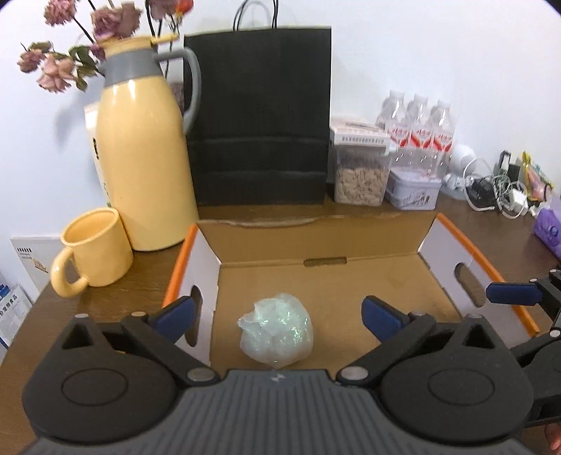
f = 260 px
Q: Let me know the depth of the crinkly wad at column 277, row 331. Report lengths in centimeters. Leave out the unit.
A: 19.9
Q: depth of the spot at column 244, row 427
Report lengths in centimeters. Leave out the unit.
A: 4.2
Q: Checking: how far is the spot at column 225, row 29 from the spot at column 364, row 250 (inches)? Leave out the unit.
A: 19.3
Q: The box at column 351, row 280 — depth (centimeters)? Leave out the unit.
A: 31.5
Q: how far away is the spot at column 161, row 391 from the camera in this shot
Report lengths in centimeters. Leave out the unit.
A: 4.9
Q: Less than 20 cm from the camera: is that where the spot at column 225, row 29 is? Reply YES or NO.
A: NO.
